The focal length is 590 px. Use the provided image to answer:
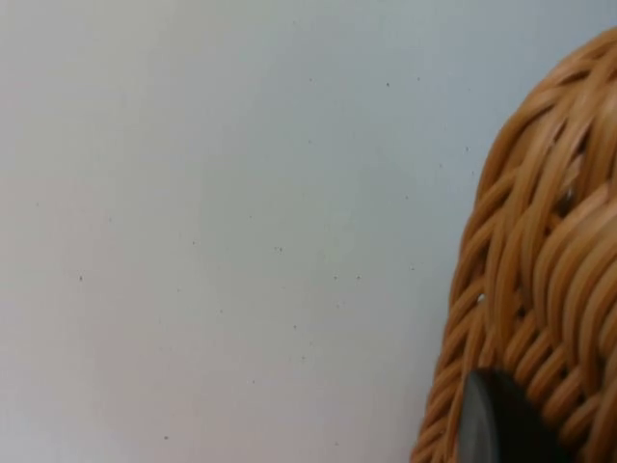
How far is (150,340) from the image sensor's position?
0.241 m

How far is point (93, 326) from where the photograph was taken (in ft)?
0.752

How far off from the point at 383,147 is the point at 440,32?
94mm

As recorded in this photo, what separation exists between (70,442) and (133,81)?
0.145 m

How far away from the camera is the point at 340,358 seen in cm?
28.9

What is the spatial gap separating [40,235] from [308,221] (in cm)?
12.0

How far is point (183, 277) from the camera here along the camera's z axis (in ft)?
0.825

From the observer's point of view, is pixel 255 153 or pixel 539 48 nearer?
pixel 255 153

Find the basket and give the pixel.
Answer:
(540, 251)

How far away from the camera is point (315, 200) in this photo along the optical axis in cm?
29.2

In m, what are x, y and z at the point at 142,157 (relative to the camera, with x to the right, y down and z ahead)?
(-0.071, -0.035, 0.248)

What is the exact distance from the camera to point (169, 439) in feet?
0.788

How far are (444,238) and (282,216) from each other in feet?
0.348

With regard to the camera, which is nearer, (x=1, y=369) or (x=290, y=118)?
(x=1, y=369)

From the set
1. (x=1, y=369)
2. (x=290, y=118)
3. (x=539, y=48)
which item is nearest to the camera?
(x=1, y=369)

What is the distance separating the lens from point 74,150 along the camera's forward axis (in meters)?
0.233

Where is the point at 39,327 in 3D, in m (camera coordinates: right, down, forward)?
(-0.100, 0.031, 0.218)

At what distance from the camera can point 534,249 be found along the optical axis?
0.112 meters
